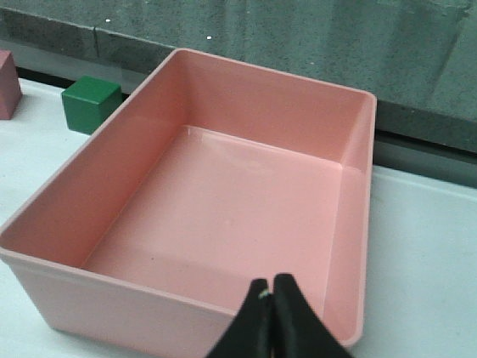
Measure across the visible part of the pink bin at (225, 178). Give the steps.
Actual span: about 23.8 cm
Edge pixels: (54, 174), (365, 249)
Span in the image = sqrt((365 - 54)^2 + (249 - 174)^2) = 320 px
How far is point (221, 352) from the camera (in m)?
0.08
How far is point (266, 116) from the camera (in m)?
0.52
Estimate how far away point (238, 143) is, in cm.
54.1
